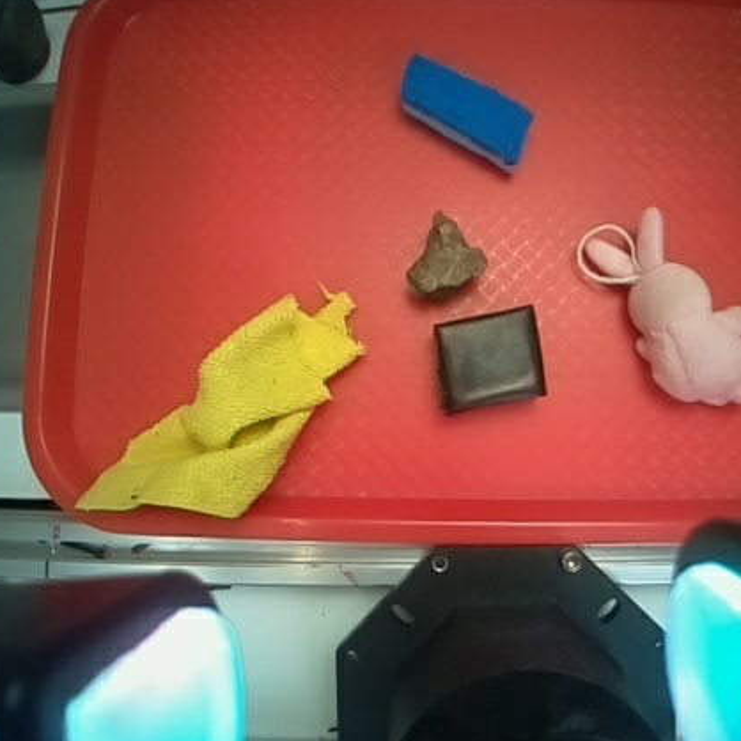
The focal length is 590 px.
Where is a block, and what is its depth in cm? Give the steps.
Pixel: (490, 358)
Edges: (439, 369), (542, 349)
Size in pixels = sqrt((542 - 439)^2 + (369 - 349)^2) = 105 px
Physical size: about 4.8 cm
Depth = focal length * physical size / size in pixels = 590 * 4.8 / 105 = 27.0 cm
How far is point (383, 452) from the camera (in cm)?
28.6
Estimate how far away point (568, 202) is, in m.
0.299
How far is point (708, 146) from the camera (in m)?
0.303
